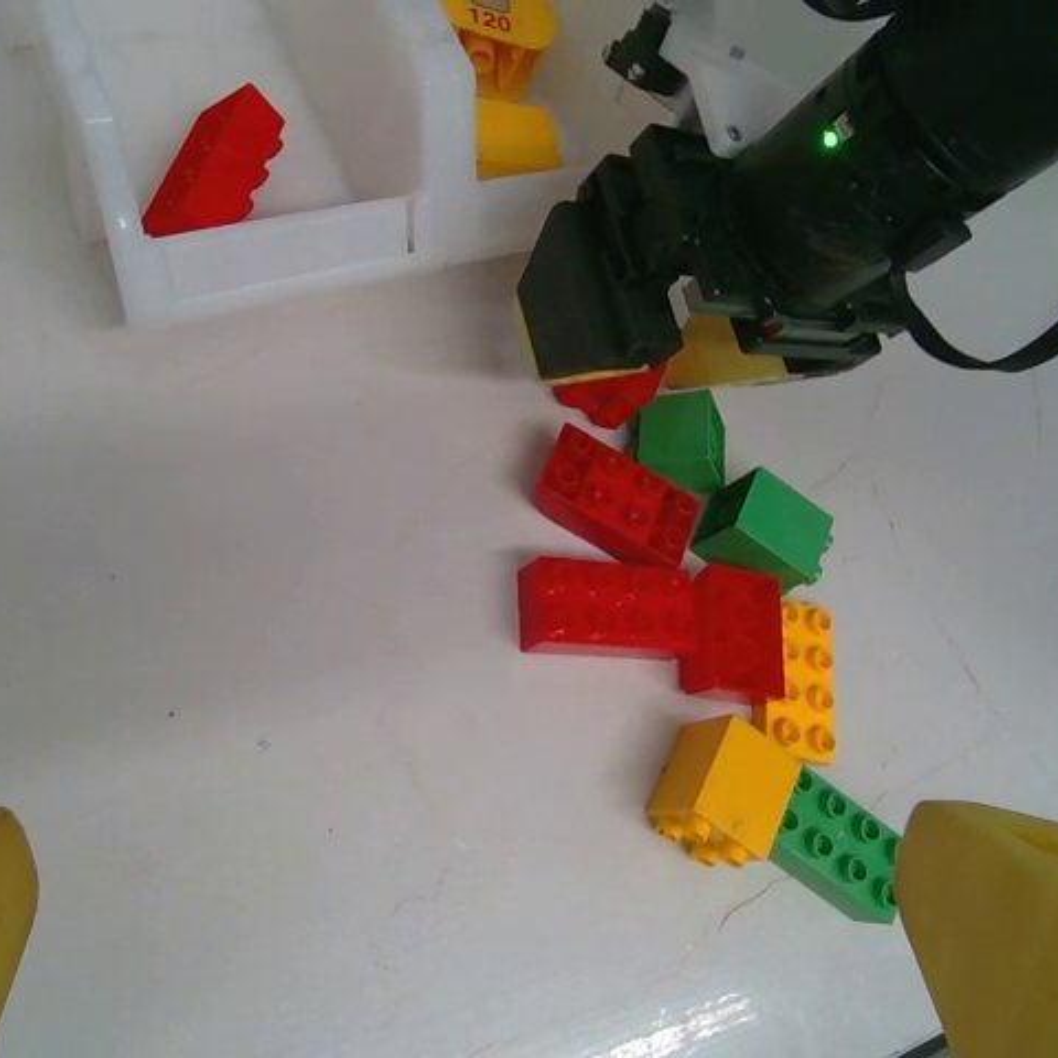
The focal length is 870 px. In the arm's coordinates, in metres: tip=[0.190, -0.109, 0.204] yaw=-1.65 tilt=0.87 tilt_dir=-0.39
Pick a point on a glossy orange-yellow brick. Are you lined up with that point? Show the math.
Glossy orange-yellow brick: pixel (724, 787)
Going straight down, the gripper lands at: (250, 861)
Error right in the image ≈ 0.151 m
Error up in the image ≈ 0.021 m
Image right, in the arm's axes = (cos(yaw), sin(yaw)) = (cos(-1.65), sin(-1.65)) = (-0.079, -0.997)
Image up, in the arm's axes = (-sin(yaw), cos(yaw)) = (0.997, -0.079)
Move = error right * image right + error up * image up = 0.151 * (-0.079, -0.997) + 0.021 * (0.997, -0.079) = (0.009, -0.152) m
New position = tip + move = (0.190, -0.109) + (0.009, -0.152) = (0.199, -0.261) m
Distance to move = sqrt(0.009^2 + (-0.152)^2) = 0.152 m
Lined up (within 0.02 m)? 0.152 >= 0.02, so no
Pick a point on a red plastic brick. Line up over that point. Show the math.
Red plastic brick: pixel (602, 494)
Going straight down, the gripper lands at: (250, 861)
Error right in the image ≈ 0.117 m
Error up in the image ≈ 0.128 m
Image right, in the arm's axes = (cos(yaw), sin(yaw)) = (cos(-1.65), sin(-1.65)) = (-0.079, -0.997)
Image up, in the arm's axes = (-sin(yaw), cos(yaw)) = (0.997, -0.079)
Move = error right * image right + error up * image up = 0.117 * (-0.079, -0.997) + 0.128 * (0.997, -0.079) = (0.118, -0.127) m
New position = tip + move = (0.190, -0.109) + (0.118, -0.127) = (0.308, -0.236) m
Distance to move = sqrt(0.118^2 + (-0.127)^2) = 0.173 m
Lined up to begin with (within 0.02 m)? 0.173 >= 0.02, so no
